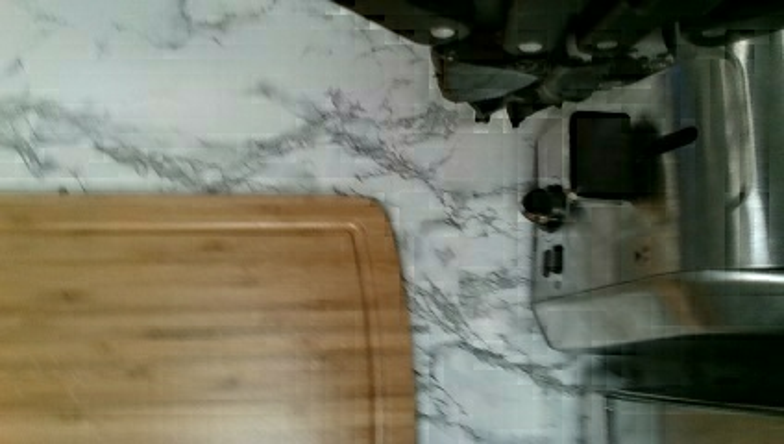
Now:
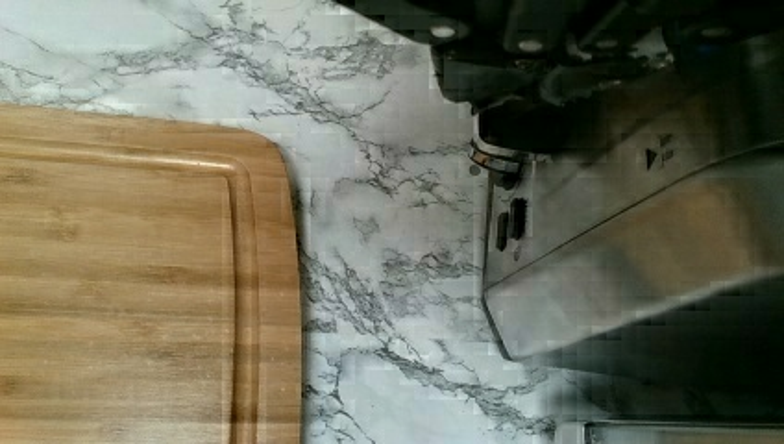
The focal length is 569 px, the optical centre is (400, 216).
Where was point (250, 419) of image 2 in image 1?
[381, 395]
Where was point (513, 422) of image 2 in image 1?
[556, 389]
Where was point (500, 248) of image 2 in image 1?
[544, 275]
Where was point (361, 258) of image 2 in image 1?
[443, 278]
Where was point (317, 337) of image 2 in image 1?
[416, 337]
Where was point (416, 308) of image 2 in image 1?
[484, 312]
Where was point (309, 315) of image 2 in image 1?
[410, 322]
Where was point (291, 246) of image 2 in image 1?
[396, 279]
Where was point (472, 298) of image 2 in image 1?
[524, 303]
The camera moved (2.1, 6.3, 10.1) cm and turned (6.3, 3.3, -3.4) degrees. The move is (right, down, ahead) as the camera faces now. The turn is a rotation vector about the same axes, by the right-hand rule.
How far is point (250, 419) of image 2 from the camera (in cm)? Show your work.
Match in image 1: (381, 395)
Lens distortion: small
Corrected for the turn = (381, 395) rotated by (-6.3, -3.3, 3.4) degrees = (334, 465)
Shift in x = 334 − 250 = 84 px
Pixels from centre = 334 − 400 = -66 px
Depth = (focal length × move right − pixels from centre × move ahead) / shift = (569 × 2.1 − (-66) × 10.1) / 84 = (1194.9 − (-666.6)) / 84 = 1861.5 / 84 = 22.2 cm
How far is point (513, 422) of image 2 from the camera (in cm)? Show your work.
Match in image 1: (556, 389)
Lens distortion: small
Corrected for the turn = (556, 389) rotated by (-6.3, -3.3, 3.4) degrees = (514, 465)
Shift in y = 465 − 422 = 43 px
Pixels from centre = 465 − 216 = 249 px
Depth = (focal length × move down − pixels from centre × move ahead) / shift = (569 × 6.3 − 249 × 10.1) / 43 = (3584.7 − 2514.9) / 43 = 1069.8 / 43 = 24.9 cm
